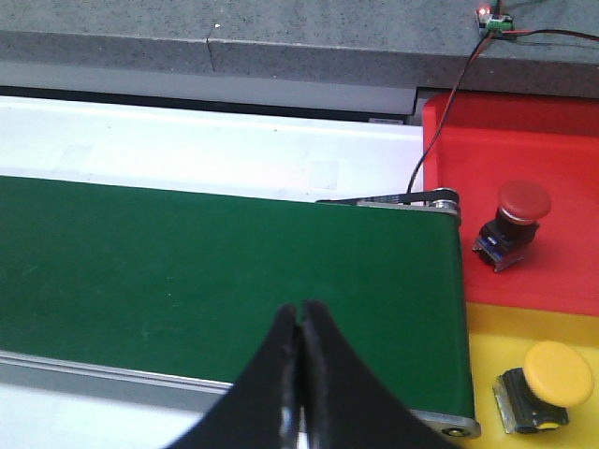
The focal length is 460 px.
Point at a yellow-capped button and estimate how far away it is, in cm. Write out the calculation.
Location: (558, 374)
Edge pixels: (536, 396), (579, 353)
Span in pixels = sqrt((579 - 536)^2 + (396 - 353)^2) = 61 px
True span ≈ 3.7 cm
Depth = focal length * true span / span in pixels = 460 * 3.7 / 61 = 27.9 cm
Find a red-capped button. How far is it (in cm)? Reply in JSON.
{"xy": [525, 201], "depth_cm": 34.1}
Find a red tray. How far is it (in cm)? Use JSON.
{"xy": [498, 139], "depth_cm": 49.2}
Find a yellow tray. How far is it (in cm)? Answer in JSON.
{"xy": [504, 332], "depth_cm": 35.3}
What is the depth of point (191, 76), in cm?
52.3
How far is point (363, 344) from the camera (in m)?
0.29
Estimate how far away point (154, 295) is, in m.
0.32
